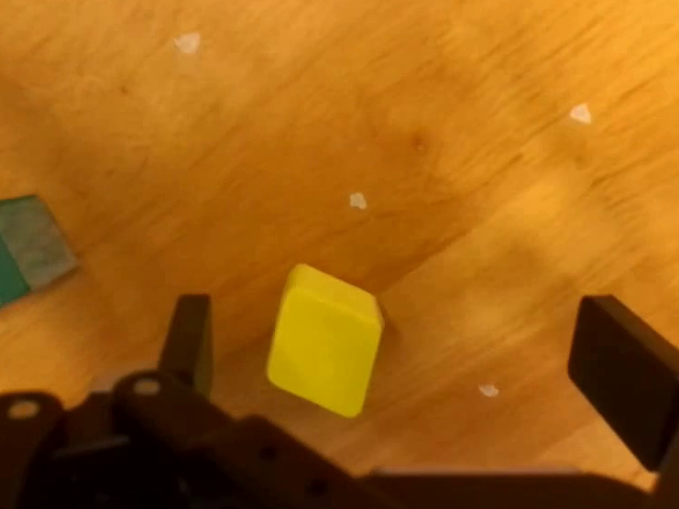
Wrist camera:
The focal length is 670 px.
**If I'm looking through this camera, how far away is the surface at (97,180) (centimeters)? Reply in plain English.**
21.5 cm.

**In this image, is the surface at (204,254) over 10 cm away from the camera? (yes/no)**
yes

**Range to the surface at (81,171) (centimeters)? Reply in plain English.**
About 21.4 cm.

